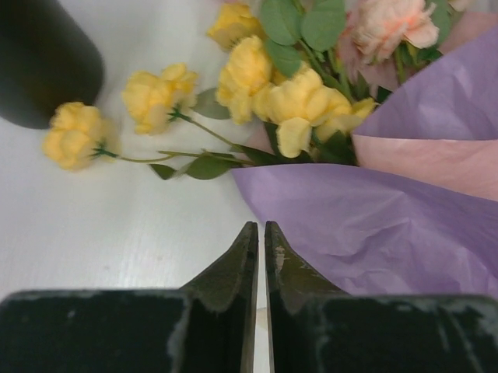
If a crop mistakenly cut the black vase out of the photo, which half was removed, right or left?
left

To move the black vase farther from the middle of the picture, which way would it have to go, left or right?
left

